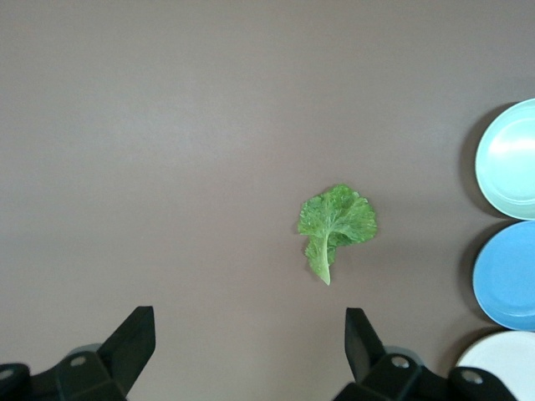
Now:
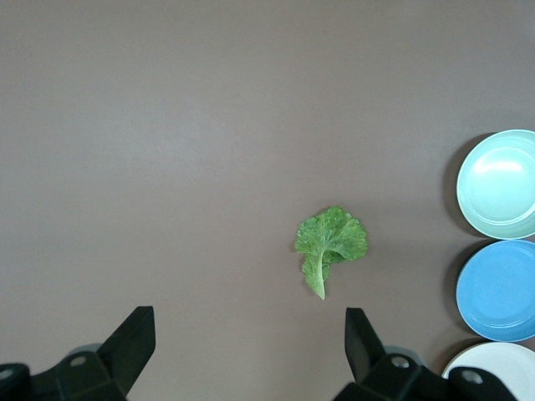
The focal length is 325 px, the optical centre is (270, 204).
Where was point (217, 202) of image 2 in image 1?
[214, 180]
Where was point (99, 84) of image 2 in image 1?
[83, 52]
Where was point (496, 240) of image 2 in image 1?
[519, 220]
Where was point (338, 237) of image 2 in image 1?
[344, 218]
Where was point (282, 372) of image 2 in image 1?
[285, 362]
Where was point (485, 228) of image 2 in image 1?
[506, 208]
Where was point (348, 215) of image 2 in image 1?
[355, 193]
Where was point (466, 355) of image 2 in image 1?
[482, 345]
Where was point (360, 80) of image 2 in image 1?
[370, 45]
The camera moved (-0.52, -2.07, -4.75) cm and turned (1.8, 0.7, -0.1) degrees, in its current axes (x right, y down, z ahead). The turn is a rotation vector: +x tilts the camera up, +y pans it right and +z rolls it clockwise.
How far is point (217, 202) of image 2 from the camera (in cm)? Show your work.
Match in image 1: (214, 180)
Lens distortion: small
Corrected for the turn = (214, 180) rotated by (-1.8, -0.7, 0.1) degrees = (210, 190)
Disparity in y = 190 - 202 = -12 px
Pixels from centre = 190 - 204 = -14 px
Depth = (focal length × move down - pixels from centre × move ahead) / disparity = (325 × (-2.07) - (-14) × (-4.75)) / (-12) = (-672.75 - 66.5) / (-12) = -739.25 / (-12) = 61.6 cm
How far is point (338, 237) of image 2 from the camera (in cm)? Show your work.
Match in image 1: (344, 218)
Lens distortion: small
Corrected for the turn = (344, 218) rotated by (-1.8, -0.7, 0.1) degrees = (340, 228)
Disparity in y = 228 - 237 = -9 px, too small to triangulate
Depth by eye ≈ 60.2 cm
